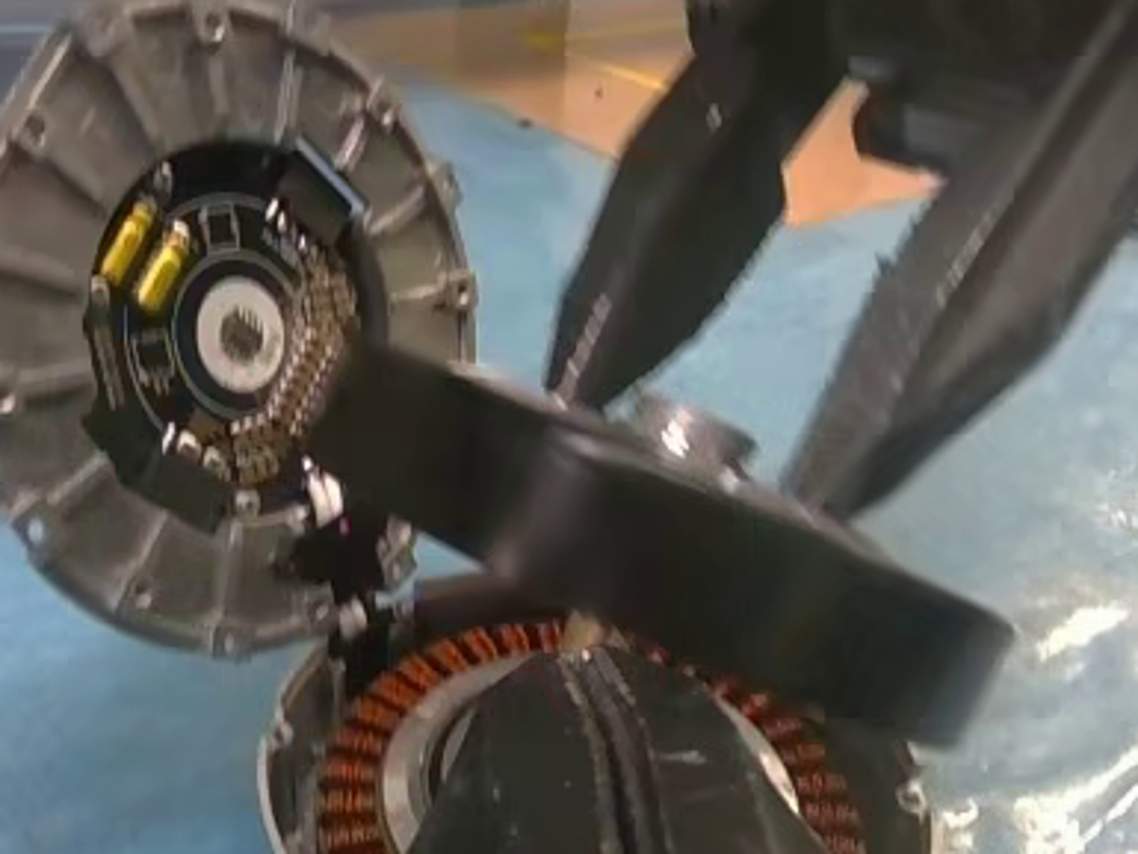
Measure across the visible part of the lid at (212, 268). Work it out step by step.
Actual size ≈ 8.7 cm
Edge pixels: (148, 636), (258, 4)
Size in the image = √((258 − 148)² + (636 − 4)²) = 642 px
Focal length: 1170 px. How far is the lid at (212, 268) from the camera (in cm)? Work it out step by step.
Depth = focal length × actual size / size in the image = 1170 × 8.7 / 642 = 15.9 cm
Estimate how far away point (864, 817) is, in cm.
16.3
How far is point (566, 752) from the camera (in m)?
0.079
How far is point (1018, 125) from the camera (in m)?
0.126
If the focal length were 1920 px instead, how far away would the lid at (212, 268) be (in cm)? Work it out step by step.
Depth = focal length × actual size / size in the image = 1920 × 8.7 / 642 = 26.0 cm
